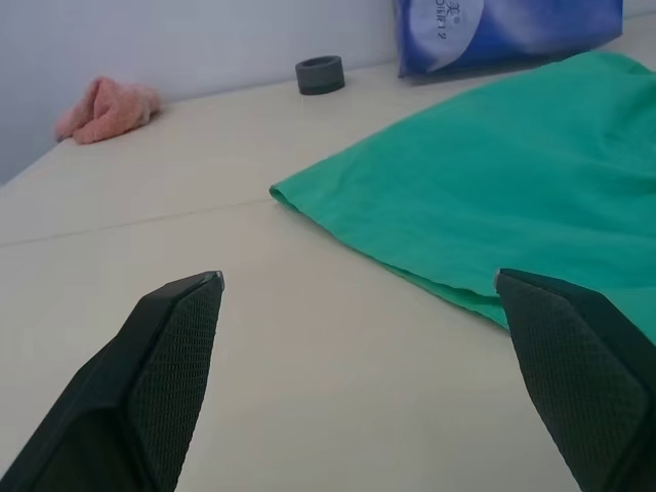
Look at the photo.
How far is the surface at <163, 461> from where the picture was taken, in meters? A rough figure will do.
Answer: about 0.07 m
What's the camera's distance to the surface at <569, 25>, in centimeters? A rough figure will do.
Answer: about 44 cm
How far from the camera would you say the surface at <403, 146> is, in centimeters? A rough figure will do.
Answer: about 29 cm
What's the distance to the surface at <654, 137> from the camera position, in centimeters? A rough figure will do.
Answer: about 27 cm
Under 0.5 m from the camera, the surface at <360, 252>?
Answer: yes
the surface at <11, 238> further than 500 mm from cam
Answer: no
